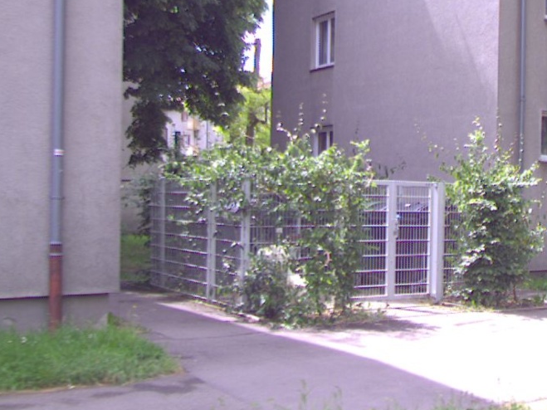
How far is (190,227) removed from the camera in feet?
39.2

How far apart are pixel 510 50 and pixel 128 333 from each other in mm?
10641

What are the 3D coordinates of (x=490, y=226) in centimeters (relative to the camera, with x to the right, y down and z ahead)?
(300, 29, 1109)

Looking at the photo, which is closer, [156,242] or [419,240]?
[419,240]

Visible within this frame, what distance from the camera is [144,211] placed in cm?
1370

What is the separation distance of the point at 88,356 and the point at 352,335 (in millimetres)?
3113

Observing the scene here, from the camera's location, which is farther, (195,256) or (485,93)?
(485,93)

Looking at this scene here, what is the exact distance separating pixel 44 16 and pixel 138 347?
322 centimetres

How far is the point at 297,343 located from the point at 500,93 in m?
9.11

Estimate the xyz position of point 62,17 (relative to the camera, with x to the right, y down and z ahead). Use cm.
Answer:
(-195, -169, 806)

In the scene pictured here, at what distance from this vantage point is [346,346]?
7.87 metres

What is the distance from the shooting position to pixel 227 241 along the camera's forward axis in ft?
35.6

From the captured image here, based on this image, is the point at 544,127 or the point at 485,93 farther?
the point at 544,127

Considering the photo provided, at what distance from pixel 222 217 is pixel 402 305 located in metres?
2.89

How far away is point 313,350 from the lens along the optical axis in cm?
762

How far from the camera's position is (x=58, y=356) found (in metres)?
6.55

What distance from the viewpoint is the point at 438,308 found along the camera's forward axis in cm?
1096

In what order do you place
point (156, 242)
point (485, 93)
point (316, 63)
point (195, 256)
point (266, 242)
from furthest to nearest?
point (316, 63) > point (485, 93) > point (156, 242) > point (195, 256) > point (266, 242)

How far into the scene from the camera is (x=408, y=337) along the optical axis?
8.56 m

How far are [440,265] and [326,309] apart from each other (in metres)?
2.08

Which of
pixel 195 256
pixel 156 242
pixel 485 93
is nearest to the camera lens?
pixel 195 256

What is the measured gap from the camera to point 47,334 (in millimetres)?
7617

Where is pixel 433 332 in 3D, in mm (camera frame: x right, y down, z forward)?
(1779, 1353, 8939)
